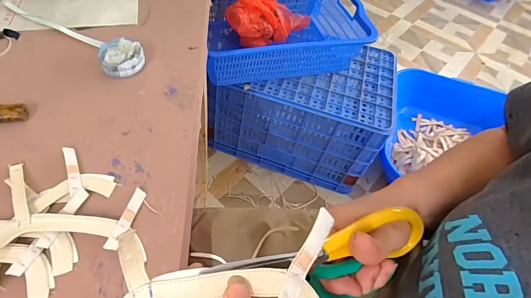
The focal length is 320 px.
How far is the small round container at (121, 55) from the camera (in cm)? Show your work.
Endpoints: (98, 56), (145, 56)
Real size ≈ 7.7 cm
Size in pixels = 145 - 98 = 47 px
Distance from the camera = focal length · real size / size in pixels = 320 · 7.7 / 47 = 52.4 cm
